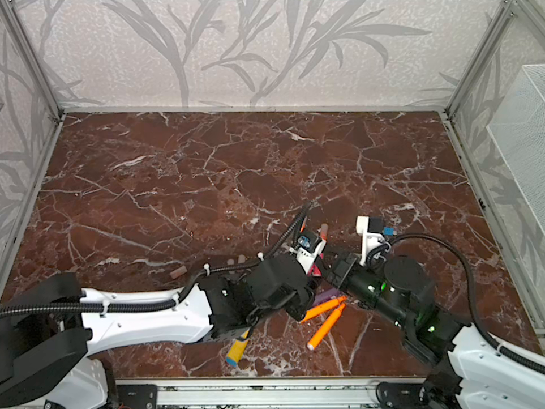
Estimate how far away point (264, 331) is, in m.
0.843
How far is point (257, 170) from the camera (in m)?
1.101
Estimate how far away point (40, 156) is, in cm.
119.4
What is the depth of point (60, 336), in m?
0.421
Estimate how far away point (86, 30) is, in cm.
107.0
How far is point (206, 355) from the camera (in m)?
0.816
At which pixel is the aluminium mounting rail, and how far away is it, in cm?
(182, 405), 76.6 cm
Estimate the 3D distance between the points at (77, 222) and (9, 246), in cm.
18.2
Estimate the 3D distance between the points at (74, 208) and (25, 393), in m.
0.625
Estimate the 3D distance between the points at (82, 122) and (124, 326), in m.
0.859
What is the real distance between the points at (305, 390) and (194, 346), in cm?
22.6
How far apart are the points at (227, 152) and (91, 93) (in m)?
0.451
